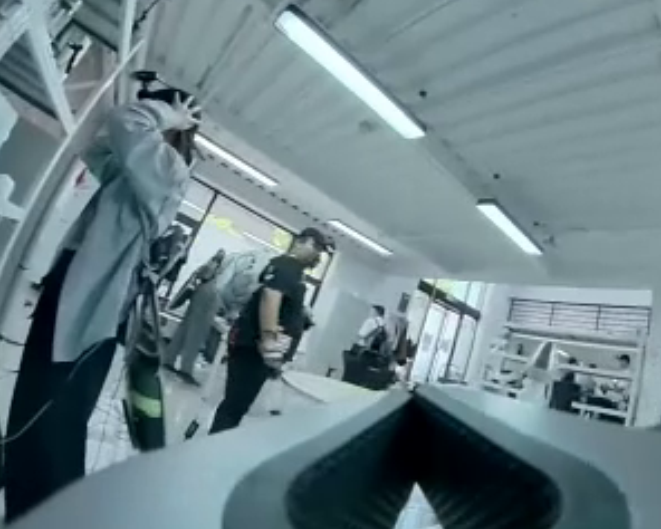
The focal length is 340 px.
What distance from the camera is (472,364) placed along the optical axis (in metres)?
4.350

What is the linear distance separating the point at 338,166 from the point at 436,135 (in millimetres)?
1482

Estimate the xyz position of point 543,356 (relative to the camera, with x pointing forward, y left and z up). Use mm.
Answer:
(524, -373, -177)

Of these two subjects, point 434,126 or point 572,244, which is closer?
point 434,126

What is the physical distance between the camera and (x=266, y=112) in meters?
3.341

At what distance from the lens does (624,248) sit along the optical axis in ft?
9.770

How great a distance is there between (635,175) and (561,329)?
238.7 centimetres

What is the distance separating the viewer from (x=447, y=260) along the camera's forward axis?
4.276 metres

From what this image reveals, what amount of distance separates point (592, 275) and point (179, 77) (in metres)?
5.413

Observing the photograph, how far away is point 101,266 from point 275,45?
2272 mm

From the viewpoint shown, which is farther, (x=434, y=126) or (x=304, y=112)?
(x=304, y=112)

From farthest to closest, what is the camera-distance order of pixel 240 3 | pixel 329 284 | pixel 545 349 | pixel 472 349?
pixel 329 284
pixel 472 349
pixel 240 3
pixel 545 349

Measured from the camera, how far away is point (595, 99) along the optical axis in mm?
1576

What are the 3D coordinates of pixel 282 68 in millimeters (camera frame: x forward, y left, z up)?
(2590, 463, 1619)

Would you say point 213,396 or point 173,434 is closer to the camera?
point 173,434

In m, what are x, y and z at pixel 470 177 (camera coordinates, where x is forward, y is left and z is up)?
(2.941, -1.312, 0.827)

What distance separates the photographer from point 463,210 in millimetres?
3717

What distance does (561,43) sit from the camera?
136.4 centimetres

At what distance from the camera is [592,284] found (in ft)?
11.311

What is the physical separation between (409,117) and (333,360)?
3.936 meters

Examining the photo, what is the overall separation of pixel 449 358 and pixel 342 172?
114.82 inches

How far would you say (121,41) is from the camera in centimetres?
123.9

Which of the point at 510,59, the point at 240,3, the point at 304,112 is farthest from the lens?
the point at 304,112
